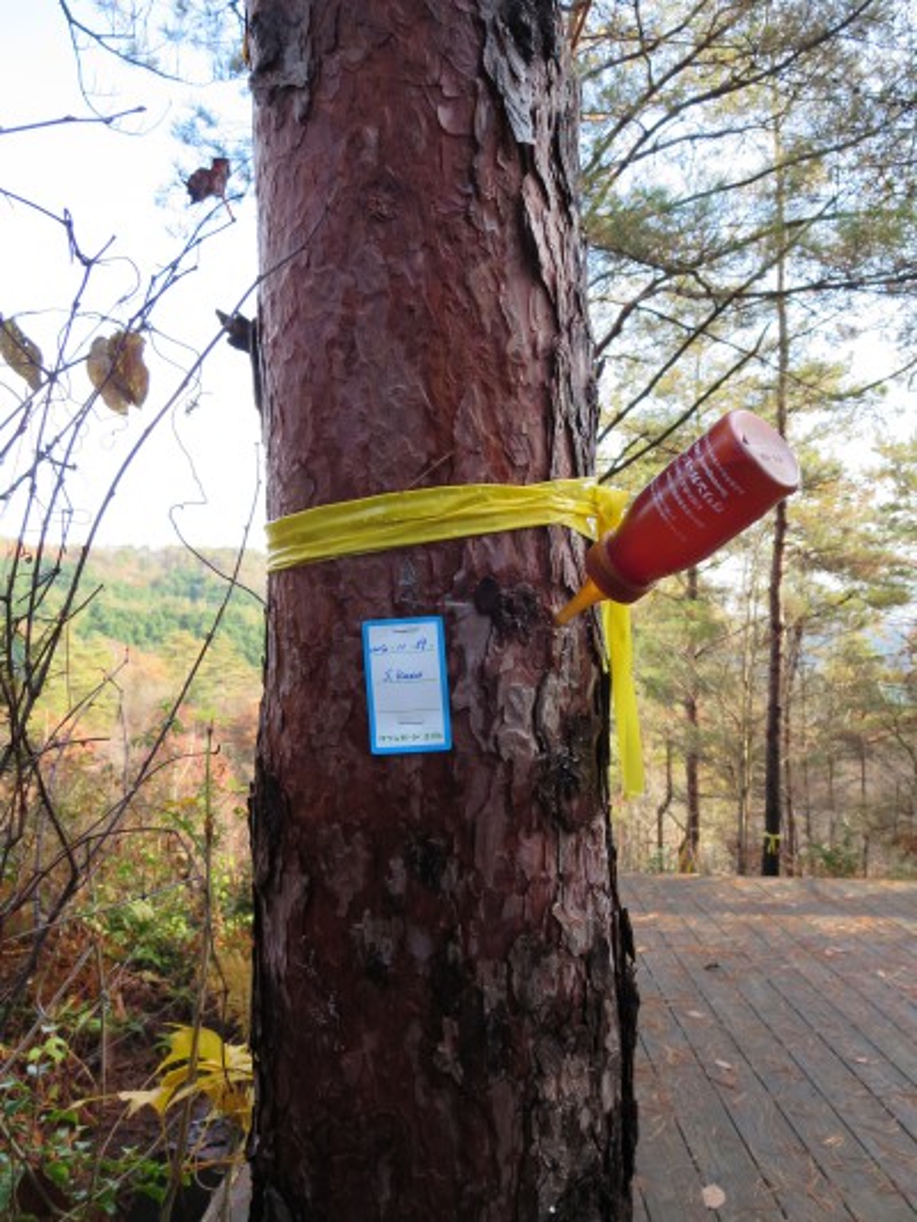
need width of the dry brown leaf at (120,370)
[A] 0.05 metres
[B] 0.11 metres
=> A
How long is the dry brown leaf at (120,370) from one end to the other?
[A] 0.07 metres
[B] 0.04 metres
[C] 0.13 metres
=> A
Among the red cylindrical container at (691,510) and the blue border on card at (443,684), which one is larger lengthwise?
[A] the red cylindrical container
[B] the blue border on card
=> A
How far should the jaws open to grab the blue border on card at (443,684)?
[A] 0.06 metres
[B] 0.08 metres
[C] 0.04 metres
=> A
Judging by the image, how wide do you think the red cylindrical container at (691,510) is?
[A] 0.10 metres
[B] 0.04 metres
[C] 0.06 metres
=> C
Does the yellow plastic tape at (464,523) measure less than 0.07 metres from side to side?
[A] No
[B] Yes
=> B
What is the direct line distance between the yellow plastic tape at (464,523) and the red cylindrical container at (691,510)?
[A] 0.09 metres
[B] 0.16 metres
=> B
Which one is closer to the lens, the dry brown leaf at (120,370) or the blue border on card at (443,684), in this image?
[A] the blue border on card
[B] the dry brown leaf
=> A
